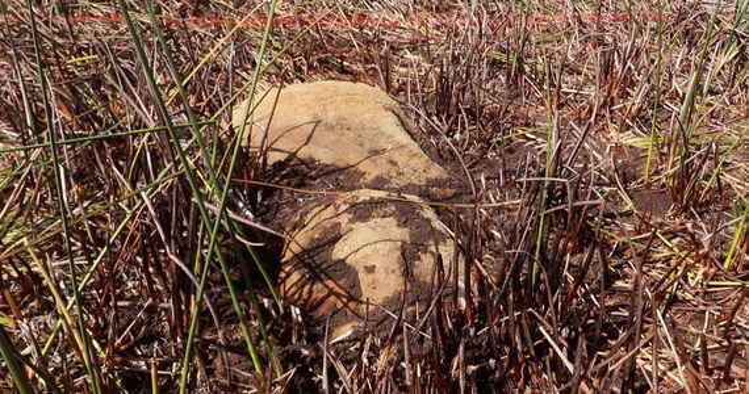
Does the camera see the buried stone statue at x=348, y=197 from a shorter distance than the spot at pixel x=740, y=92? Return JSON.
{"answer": true}
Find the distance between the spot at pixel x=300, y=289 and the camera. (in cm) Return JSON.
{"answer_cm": 163.0}
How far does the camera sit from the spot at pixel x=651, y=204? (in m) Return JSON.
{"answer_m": 1.895}
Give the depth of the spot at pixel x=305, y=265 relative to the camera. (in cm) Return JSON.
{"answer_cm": 165.4}
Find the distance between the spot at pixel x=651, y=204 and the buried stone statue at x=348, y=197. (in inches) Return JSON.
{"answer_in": 21.0}
